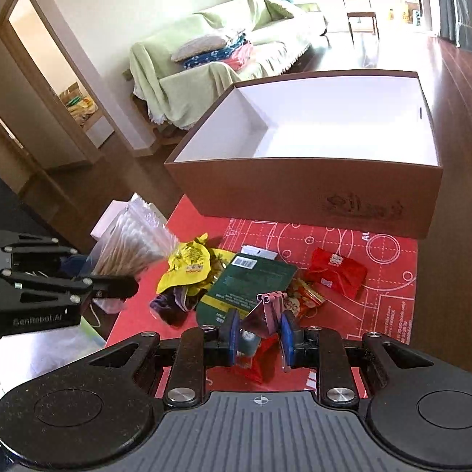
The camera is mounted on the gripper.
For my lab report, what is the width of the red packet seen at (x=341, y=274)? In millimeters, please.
About 37 mm across.
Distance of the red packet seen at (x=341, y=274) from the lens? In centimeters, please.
Depth: 29 cm.
